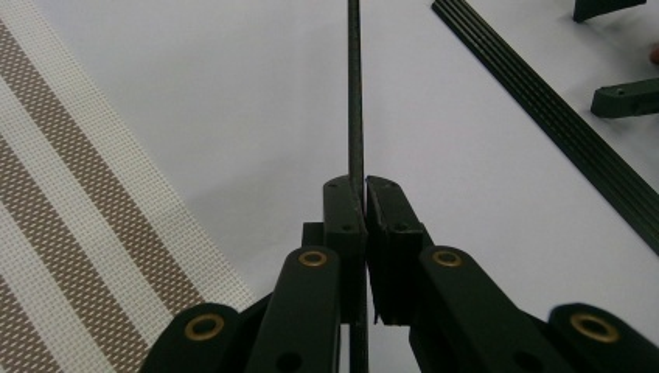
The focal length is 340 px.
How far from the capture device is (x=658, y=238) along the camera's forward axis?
0.182 meters

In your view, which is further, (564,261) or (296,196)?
(564,261)

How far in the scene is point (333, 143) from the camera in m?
0.159

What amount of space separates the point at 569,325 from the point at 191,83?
0.157 meters

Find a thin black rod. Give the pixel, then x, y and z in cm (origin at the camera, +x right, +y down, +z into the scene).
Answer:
(355, 94), at (0.9, -3.2, 11.7)

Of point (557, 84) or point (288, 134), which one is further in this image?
point (557, 84)

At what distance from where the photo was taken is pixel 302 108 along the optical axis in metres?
0.161

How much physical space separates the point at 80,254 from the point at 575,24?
325 mm

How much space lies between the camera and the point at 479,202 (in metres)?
0.166

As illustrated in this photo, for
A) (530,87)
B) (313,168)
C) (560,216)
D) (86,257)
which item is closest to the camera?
(86,257)

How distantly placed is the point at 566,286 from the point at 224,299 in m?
0.159

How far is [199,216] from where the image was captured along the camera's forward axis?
0.437ft

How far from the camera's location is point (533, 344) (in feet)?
0.160

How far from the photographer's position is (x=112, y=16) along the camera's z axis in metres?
0.154

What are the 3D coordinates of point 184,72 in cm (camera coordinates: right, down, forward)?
(-6.6, -5.2, 15.3)

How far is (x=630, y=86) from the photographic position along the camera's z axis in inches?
7.37

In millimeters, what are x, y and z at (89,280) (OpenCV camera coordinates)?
(-84, 33, 117)

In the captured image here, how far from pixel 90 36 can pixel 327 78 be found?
108 mm
